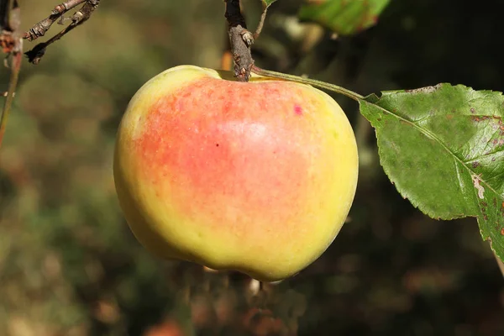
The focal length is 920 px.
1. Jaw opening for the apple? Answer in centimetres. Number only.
7.4
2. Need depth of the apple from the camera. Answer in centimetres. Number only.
27.4
